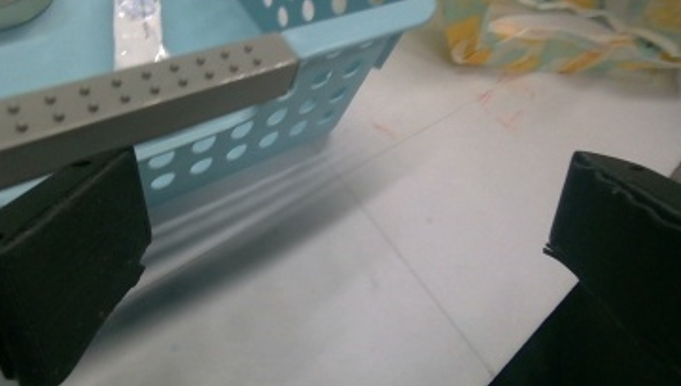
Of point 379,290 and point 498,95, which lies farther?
point 498,95

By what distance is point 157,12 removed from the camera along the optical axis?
0.18 m

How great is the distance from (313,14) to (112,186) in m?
0.14

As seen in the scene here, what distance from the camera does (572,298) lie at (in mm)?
207

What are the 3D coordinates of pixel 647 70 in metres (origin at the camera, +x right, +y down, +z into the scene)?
(0.240, -0.095, 0.331)

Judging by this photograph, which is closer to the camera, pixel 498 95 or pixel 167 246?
pixel 167 246

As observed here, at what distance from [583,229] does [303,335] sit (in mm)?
107

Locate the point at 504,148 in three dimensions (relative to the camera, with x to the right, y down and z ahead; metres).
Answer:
(0.093, -0.025, 0.240)

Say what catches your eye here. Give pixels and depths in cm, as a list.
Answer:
- blue basket (337, 25): 11.8 cm

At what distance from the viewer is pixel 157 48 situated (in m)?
0.17

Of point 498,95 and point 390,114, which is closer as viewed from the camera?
point 390,114

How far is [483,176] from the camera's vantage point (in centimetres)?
22.4

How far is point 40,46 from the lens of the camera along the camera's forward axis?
0.17 m

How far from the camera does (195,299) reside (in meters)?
0.15

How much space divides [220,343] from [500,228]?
0.14 meters

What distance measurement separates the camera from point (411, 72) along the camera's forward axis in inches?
9.73

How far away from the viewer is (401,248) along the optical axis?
18.7cm

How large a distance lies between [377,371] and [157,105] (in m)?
0.12
